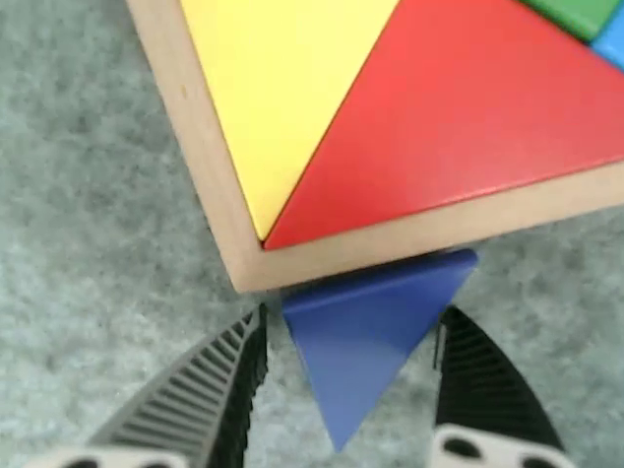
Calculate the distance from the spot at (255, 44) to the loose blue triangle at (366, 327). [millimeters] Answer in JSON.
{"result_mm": 67}

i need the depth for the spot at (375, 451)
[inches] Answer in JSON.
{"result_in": 5.6}

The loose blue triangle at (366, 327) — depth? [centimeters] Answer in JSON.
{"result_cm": 10.8}

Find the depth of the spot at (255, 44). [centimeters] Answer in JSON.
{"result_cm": 8.5}

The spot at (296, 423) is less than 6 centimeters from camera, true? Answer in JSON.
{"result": false}

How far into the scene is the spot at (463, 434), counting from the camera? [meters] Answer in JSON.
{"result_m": 0.072}

